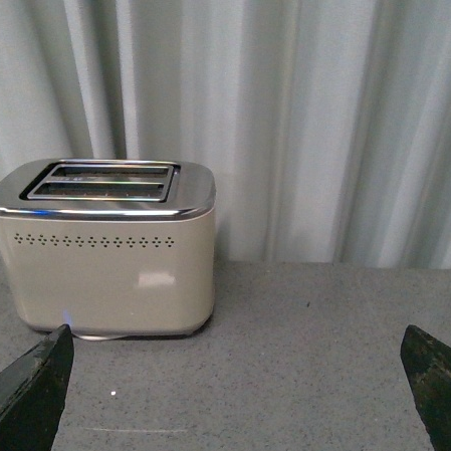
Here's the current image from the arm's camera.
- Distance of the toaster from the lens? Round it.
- 42 centimeters.
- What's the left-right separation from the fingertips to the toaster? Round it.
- Left: 10 centimeters.
